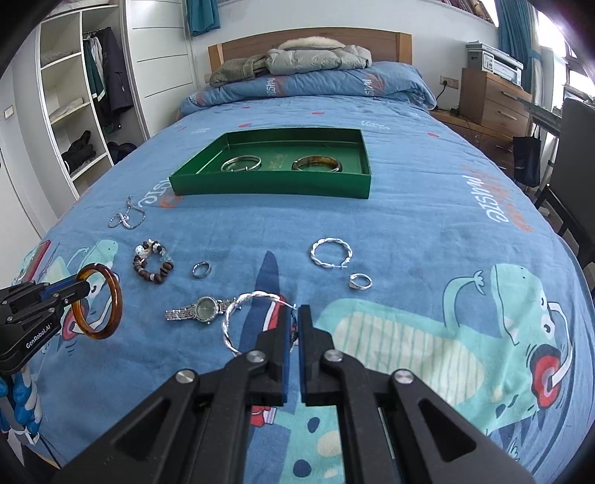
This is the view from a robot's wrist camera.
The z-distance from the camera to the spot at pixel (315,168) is 0.337 metres.
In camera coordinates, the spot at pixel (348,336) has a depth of 0.159 metres.
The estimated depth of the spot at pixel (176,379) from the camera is 0.061 metres.
